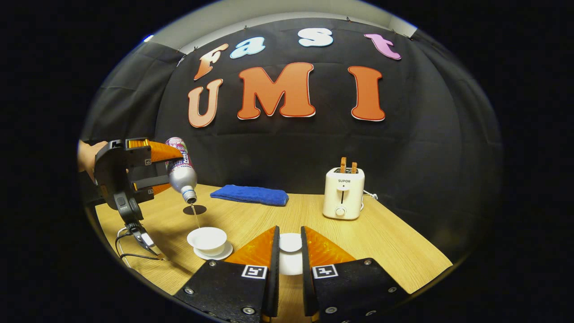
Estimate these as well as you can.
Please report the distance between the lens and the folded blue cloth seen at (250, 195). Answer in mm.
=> 567 mm
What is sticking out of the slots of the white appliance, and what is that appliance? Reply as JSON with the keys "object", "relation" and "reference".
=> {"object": "two brown slices", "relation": "in", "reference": "toaster"}
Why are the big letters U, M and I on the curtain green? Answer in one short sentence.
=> The letters U, M and I are not green; they are in orange shades.
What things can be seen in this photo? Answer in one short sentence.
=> There is a wooden table with a toaster, a folded blue cloth, a white cup on a saucer and a tilted bottle, along with gripper fingers and large letters on a black curtain.
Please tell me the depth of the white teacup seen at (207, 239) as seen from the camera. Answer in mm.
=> 195 mm
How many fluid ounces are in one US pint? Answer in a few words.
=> 16 US fluid ounces
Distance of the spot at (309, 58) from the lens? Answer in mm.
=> 459 mm
